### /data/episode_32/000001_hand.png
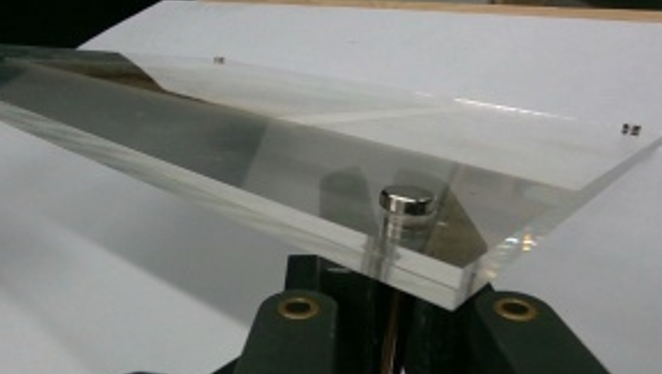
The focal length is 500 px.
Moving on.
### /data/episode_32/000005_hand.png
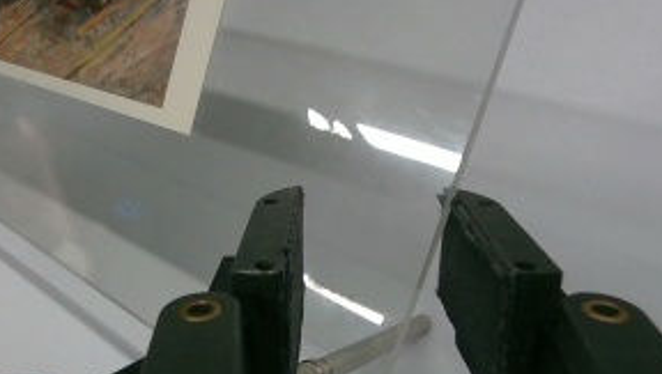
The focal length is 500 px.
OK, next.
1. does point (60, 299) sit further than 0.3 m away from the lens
No
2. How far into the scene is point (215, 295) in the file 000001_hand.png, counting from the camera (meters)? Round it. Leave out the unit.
0.23
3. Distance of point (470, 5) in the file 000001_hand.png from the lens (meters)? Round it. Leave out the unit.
0.42
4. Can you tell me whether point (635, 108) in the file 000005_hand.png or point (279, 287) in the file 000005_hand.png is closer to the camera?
point (279, 287) in the file 000005_hand.png
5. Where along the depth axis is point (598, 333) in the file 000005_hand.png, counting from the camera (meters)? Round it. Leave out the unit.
0.06
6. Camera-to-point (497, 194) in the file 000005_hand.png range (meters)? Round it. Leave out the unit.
0.19
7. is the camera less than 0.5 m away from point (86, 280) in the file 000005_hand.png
Yes
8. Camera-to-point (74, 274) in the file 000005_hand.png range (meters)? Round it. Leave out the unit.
0.21
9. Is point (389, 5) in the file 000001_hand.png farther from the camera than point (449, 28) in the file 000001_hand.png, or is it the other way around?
point (389, 5) in the file 000001_hand.png
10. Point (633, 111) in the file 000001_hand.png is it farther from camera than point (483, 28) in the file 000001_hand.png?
No
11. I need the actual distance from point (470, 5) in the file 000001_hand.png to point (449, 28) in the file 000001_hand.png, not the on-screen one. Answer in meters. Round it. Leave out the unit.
0.05
